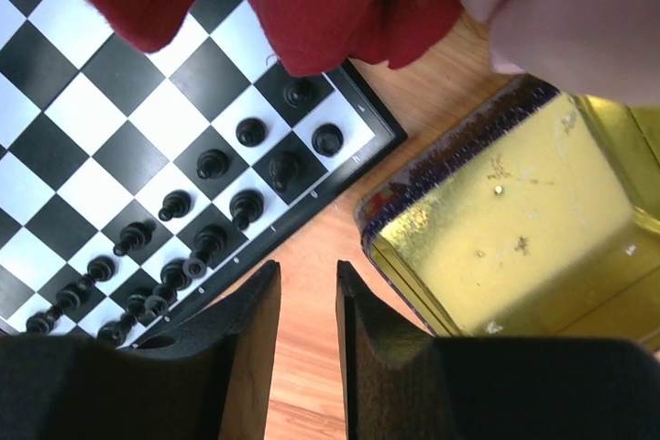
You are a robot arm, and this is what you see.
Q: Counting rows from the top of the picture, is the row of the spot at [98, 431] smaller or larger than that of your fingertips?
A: larger
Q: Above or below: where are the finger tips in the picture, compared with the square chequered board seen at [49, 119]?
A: below
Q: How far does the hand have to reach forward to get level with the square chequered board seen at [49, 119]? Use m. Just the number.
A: 0.095
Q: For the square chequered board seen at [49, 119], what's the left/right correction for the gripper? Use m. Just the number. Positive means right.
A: -0.143
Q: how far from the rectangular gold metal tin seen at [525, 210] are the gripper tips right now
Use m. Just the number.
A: 0.170
